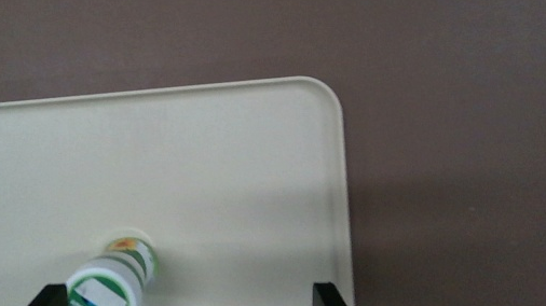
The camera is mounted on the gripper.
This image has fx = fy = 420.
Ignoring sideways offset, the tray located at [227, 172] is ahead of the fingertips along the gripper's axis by 21.0cm.
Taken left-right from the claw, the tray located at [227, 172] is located 1.6cm right.
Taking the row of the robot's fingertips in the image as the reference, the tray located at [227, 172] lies above it.
